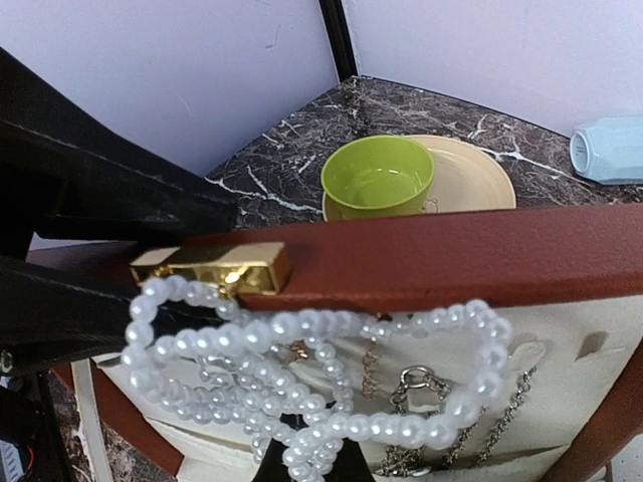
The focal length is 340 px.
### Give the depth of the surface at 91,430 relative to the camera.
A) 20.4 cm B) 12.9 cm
B

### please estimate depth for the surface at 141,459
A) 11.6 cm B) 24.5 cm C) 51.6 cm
B

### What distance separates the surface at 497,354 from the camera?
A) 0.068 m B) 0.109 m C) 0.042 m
C

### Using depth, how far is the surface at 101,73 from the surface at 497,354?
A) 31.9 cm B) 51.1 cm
B

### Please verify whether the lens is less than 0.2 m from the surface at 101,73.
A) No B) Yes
A

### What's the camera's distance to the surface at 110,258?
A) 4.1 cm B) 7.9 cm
B

